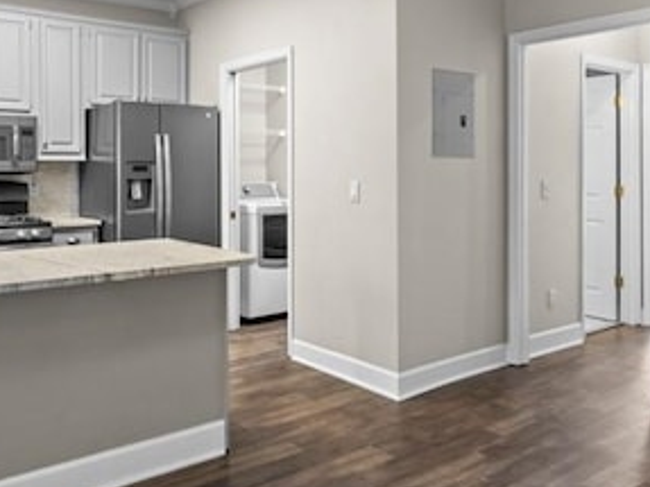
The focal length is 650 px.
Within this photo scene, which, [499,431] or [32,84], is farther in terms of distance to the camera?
[32,84]

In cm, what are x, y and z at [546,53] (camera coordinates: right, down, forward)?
(146, -127, 432)

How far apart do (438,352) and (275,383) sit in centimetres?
96

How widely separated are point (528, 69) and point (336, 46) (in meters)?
1.28

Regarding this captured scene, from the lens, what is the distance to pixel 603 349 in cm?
470

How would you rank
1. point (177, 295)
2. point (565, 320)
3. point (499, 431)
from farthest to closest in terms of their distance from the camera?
point (565, 320)
point (499, 431)
point (177, 295)

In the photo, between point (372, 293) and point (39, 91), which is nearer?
point (372, 293)

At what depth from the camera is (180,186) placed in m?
4.72

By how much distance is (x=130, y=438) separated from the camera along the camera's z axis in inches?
105

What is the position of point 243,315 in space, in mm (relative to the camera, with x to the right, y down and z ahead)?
(-688, 573, 5455)

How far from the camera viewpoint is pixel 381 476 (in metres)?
2.81

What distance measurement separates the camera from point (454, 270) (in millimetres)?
3940

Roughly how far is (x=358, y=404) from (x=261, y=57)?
2368mm

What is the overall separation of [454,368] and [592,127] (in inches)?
102

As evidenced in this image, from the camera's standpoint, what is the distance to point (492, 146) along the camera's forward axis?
4.09m

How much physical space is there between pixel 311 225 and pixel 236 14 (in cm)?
173

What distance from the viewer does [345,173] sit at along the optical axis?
3.89 meters

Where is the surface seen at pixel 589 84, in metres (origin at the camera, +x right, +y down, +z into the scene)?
(2.12, -1.30, 5.32)

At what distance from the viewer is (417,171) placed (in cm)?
367

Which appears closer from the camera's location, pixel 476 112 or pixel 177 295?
pixel 177 295

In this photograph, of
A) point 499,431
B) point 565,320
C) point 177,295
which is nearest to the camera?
point 177,295

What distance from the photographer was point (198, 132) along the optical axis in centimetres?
477

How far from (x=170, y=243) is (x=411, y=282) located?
1.35 meters
